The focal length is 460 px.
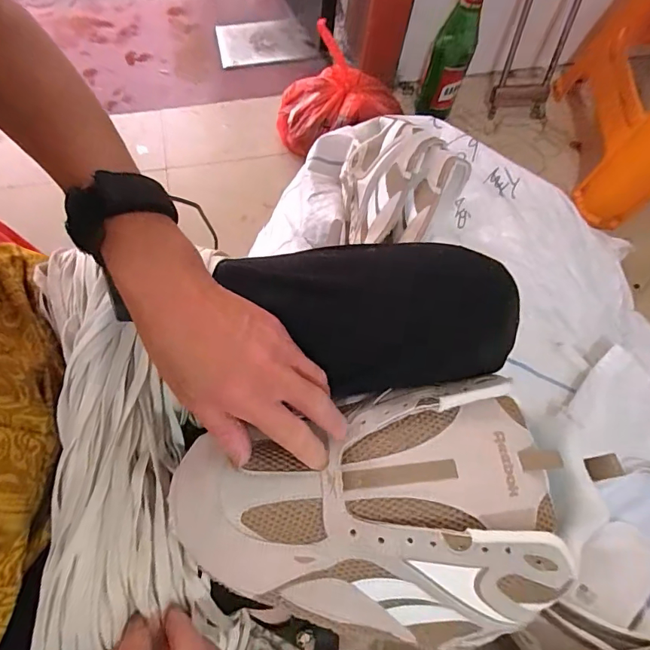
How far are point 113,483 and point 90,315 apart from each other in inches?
4.31

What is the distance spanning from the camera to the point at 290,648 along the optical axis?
1.902ft

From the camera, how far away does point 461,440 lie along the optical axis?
0.931 feet

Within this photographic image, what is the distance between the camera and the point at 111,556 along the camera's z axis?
25.8 cm

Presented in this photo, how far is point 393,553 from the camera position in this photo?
0.888 ft

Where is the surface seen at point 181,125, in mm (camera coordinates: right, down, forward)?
(-271, -375, 841)

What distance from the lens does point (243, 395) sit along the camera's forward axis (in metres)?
0.240

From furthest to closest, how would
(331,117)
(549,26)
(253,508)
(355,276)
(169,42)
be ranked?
1. (549,26)
2. (169,42)
3. (331,117)
4. (355,276)
5. (253,508)

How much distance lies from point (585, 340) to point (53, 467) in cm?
68.5

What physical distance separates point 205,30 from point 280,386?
913 mm

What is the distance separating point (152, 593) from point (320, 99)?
0.761m

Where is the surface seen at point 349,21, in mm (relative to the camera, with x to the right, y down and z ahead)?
(54, -694, 1037)

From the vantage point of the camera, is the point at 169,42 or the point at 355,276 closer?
the point at 355,276

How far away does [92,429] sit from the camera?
0.914ft

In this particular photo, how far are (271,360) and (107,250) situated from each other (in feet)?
0.350

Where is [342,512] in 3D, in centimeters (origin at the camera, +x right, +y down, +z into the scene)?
(1.0, 11.1, 27.4)

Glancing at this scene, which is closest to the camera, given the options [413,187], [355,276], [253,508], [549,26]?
[253,508]

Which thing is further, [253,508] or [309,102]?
[309,102]

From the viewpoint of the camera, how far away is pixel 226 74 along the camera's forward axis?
897 millimetres

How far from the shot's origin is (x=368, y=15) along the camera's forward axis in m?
1.002

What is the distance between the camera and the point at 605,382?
0.650 m

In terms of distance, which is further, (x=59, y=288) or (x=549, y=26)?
(x=549, y=26)

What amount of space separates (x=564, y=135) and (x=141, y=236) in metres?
0.939
